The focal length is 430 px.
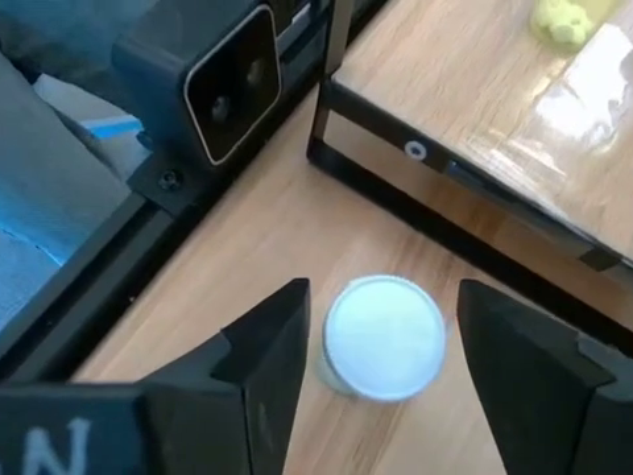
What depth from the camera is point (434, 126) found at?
0.129 meters

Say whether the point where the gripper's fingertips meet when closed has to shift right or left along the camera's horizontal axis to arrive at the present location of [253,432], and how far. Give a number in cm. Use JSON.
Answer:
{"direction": "left", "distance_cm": 2.7}

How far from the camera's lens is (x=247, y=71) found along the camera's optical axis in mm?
138

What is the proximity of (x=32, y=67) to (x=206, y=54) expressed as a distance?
390mm

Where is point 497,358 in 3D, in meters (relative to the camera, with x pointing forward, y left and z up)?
(0.084, -0.037, -0.024)

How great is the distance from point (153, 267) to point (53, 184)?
0.276 meters

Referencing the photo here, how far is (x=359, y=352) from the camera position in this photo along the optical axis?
0.284 ft

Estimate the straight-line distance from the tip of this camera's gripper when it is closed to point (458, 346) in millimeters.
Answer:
58

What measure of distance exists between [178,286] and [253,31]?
0.088 metres

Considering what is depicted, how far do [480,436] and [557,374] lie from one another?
0.089 meters

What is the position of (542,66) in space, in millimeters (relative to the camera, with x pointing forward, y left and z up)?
(141, -78, 59)

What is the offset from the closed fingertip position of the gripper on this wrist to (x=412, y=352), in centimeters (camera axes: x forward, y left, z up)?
(-2.0, -0.2, -0.6)

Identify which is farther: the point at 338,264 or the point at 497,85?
the point at 338,264

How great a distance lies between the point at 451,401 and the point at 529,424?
0.075m

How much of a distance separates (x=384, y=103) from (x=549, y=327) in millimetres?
81

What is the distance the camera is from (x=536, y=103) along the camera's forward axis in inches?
5.32

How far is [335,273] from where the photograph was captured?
158 millimetres

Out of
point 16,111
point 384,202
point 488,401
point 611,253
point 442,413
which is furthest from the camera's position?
point 16,111

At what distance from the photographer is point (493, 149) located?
0.417ft

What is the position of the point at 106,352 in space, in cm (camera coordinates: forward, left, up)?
(14.5, 6.9, -3.8)

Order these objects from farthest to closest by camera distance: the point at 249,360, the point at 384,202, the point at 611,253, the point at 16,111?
the point at 16,111 → the point at 384,202 → the point at 611,253 → the point at 249,360

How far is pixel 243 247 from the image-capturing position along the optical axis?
0.526 ft

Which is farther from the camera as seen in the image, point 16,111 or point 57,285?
point 16,111

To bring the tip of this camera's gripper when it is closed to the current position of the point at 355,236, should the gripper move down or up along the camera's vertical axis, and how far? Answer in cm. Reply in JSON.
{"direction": "up", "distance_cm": 1.8}

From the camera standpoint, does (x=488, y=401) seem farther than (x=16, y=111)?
No

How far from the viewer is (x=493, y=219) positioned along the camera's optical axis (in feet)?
0.501

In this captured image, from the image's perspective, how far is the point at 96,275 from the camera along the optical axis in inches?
5.94
